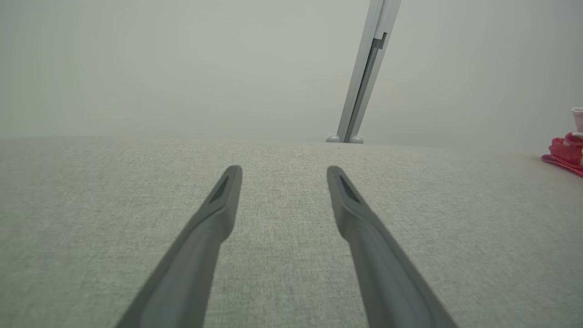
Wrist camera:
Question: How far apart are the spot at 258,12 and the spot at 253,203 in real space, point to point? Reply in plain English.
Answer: roughly 429 millimetres

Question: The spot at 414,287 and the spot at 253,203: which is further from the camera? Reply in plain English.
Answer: I'd go with the spot at 253,203.

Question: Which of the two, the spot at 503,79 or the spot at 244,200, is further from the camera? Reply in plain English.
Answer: The spot at 503,79, it's more distant.

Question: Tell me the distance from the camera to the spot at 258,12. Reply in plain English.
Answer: I'd estimate 451 millimetres.

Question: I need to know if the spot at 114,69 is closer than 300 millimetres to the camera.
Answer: No

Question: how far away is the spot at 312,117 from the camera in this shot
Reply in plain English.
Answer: The depth is 586 millimetres.

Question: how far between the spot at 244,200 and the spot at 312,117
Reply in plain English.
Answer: 437 millimetres

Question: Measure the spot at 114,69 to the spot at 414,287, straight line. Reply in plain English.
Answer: 628 millimetres or so.

